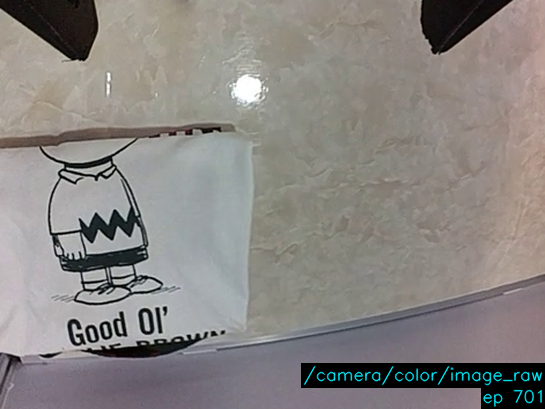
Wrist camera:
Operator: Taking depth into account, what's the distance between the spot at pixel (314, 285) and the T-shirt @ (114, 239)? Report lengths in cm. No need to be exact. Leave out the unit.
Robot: 25
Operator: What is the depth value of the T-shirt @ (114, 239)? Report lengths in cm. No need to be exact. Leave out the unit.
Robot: 31
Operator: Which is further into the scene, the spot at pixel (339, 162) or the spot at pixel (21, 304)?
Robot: spot at pixel (339, 162)
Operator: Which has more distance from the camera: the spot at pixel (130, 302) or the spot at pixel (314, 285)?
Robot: spot at pixel (314, 285)
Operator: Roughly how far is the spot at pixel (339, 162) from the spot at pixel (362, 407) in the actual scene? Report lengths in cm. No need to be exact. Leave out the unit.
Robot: 27
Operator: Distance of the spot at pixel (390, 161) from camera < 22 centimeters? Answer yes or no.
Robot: No
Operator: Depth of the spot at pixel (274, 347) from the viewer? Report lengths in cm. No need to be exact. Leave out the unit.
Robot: 48
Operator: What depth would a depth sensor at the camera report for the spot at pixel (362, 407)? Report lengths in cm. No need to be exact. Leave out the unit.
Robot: 39
